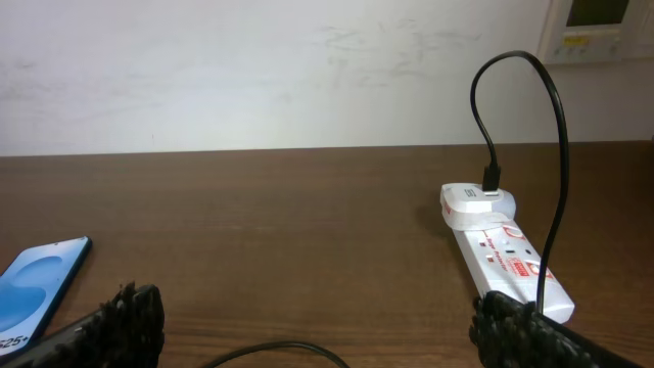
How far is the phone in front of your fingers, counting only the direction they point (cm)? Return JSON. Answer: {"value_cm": 19.9}
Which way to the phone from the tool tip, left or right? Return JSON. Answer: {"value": "left"}
